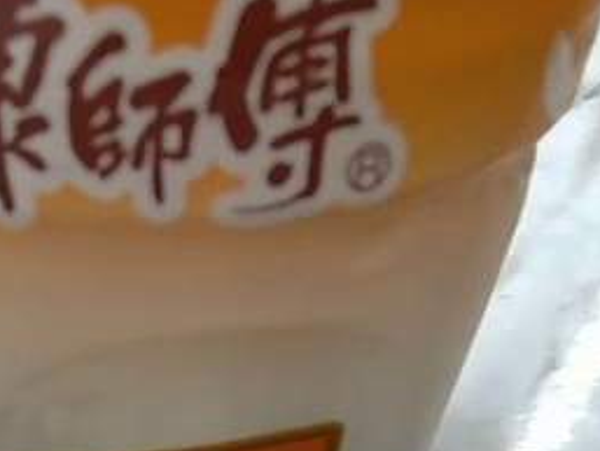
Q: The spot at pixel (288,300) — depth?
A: 5.7 cm
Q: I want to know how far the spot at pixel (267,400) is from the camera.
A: 6.0 cm
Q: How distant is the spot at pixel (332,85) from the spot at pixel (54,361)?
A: 2.4 cm
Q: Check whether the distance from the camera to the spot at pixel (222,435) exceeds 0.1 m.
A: no
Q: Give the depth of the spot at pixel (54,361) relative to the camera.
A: 5.6 cm
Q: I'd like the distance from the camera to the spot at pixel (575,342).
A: 25.2 cm
